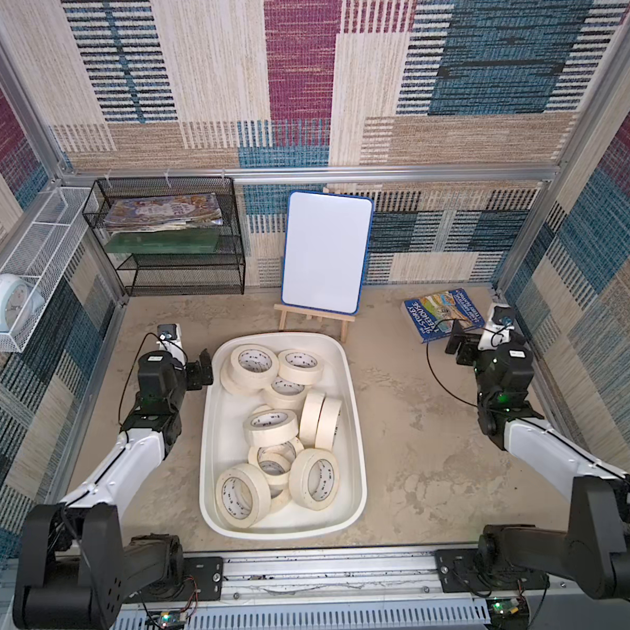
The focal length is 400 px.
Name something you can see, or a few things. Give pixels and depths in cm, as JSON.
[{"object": "colourful book on shelf", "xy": [176, 209], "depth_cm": 87.8}, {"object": "tape roll", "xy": [315, 474], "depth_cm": 85.8}, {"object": "small wooden easel", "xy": [345, 318], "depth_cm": 105.7}, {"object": "tape roll", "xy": [244, 489], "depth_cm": 75.8}, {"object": "green book on shelf", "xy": [120, 241], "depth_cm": 104.7}, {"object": "black wire mesh shelf", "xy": [183, 236], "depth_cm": 106.0}]
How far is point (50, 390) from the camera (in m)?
0.916
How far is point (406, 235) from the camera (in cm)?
115.1
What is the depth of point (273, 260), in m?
1.198
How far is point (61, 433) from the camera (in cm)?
95.7
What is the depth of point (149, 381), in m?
0.649
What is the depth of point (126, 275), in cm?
121.8
